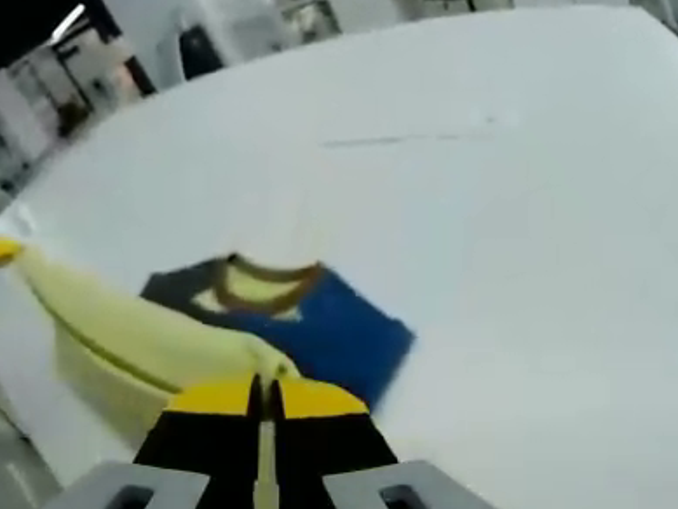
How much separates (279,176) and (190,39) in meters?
2.528

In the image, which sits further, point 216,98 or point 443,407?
point 216,98

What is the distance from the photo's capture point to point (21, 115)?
4564 mm

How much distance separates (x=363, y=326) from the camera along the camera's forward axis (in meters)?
0.305

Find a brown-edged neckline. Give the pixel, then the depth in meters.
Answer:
(262, 285), 0.378 meters

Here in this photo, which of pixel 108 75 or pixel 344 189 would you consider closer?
pixel 344 189

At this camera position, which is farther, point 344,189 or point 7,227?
point 7,227

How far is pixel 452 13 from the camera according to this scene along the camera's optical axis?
8.577 feet

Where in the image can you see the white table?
[551,178]

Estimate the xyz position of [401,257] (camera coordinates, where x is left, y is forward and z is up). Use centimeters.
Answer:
(-6.1, 35.4, -0.3)

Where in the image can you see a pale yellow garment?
[124,328]

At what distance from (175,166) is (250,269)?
441 millimetres

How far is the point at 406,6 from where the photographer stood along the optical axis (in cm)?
216.8

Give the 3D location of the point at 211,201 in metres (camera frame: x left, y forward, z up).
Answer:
(0.197, 0.548, 0.082)

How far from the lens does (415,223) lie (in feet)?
1.238

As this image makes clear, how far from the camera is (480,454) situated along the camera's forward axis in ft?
0.693

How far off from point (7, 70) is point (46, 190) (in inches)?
242.99

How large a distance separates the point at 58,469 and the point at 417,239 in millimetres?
459

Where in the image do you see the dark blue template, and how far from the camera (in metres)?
(349, 332), 0.306 metres

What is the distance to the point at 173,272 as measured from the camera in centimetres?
43.9

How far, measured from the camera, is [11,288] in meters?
0.601
